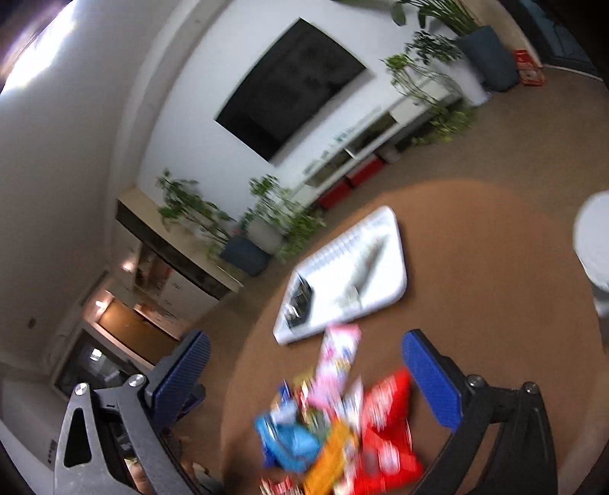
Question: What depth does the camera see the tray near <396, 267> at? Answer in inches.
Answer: 11.7 in

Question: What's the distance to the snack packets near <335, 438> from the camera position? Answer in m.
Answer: 0.193 m

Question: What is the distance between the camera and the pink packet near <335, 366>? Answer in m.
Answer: 0.286 m

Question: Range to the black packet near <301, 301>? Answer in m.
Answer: 0.450 m

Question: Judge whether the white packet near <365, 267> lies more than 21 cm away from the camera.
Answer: Yep

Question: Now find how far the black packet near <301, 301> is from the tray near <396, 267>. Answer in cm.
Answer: 21.2 cm

